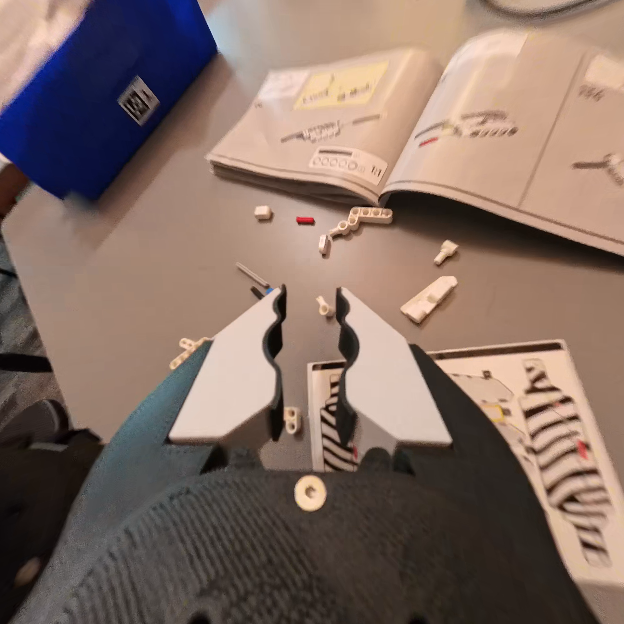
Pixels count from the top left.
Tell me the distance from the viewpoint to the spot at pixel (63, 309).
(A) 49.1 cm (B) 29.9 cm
B
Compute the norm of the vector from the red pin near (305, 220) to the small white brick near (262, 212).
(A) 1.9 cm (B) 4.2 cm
B
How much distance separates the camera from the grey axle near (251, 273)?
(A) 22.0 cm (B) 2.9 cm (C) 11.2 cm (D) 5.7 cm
A
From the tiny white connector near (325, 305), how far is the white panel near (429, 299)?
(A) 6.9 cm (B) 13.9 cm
A
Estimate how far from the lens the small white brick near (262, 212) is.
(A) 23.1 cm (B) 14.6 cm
A
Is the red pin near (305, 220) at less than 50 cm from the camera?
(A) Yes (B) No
A
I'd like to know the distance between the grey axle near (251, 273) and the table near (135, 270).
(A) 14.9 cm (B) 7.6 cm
A
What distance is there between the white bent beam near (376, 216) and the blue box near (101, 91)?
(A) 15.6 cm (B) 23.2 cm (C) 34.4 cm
C
